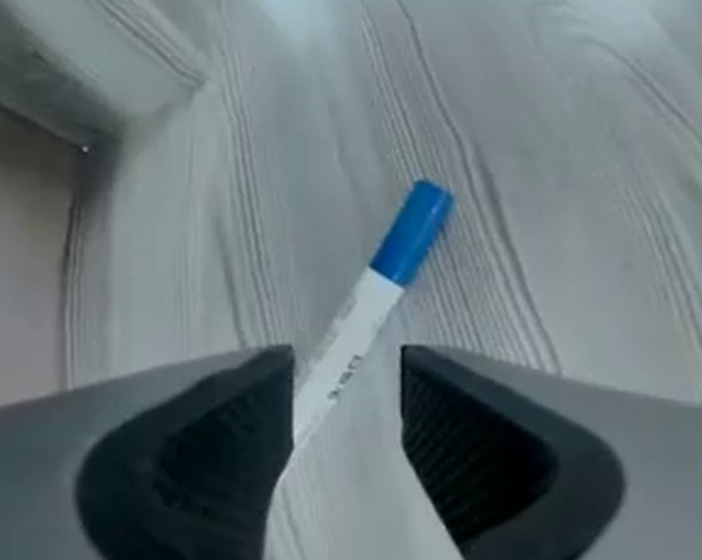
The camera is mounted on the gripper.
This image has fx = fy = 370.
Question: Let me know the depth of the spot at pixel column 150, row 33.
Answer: The camera is 16.1 cm from the spot at pixel column 150, row 33.

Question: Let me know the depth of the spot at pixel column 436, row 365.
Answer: The camera is 10.4 cm from the spot at pixel column 436, row 365.

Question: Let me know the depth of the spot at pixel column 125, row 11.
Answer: The camera is 14.4 cm from the spot at pixel column 125, row 11.

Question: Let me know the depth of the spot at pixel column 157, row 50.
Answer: The camera is 17.2 cm from the spot at pixel column 157, row 50.

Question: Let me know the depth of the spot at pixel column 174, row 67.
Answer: The camera is 18.5 cm from the spot at pixel column 174, row 67.

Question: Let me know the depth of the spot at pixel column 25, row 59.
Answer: The camera is 14.5 cm from the spot at pixel column 25, row 59.

